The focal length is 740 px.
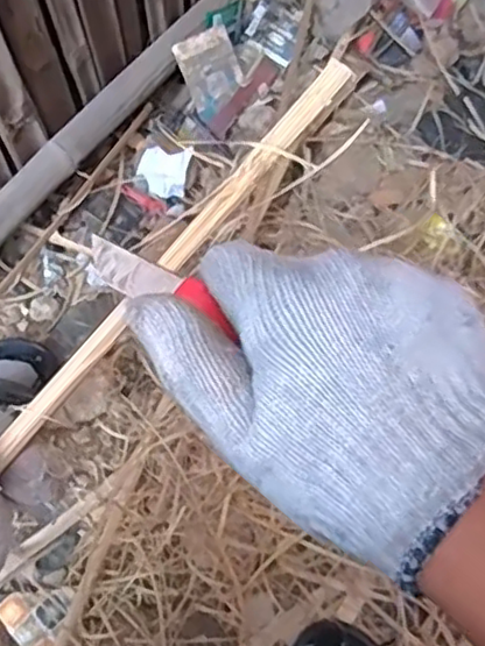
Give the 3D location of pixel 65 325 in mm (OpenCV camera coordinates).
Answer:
(-211, 3, 862)

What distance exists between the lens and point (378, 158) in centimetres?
91.4

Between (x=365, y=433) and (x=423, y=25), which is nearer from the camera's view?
(x=365, y=433)

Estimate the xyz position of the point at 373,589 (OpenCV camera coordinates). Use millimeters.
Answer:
(128, 263, 743)

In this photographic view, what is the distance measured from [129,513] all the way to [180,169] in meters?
0.417

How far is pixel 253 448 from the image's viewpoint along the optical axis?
252 millimetres

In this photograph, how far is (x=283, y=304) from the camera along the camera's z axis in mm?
253

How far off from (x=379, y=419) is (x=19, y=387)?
62.4 centimetres

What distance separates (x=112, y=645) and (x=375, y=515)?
0.578 metres

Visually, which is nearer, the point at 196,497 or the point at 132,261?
the point at 132,261

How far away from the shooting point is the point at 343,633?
2.293 ft

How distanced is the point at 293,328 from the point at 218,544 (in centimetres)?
55.3

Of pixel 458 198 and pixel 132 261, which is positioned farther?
pixel 458 198

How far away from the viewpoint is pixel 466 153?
2.880 ft

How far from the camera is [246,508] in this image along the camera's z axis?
2.470 feet

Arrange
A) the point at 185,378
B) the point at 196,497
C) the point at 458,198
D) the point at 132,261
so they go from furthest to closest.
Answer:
the point at 458,198, the point at 196,497, the point at 132,261, the point at 185,378

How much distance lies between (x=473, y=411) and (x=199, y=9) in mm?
818

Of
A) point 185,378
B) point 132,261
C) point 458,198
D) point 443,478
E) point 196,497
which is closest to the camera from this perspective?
point 443,478

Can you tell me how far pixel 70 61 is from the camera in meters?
0.815

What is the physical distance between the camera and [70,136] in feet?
2.783

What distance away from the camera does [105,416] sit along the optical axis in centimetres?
80.7

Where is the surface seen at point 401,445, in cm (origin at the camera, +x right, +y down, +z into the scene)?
(5.0, 3.9, 24.1)

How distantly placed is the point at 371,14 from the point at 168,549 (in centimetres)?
69.9
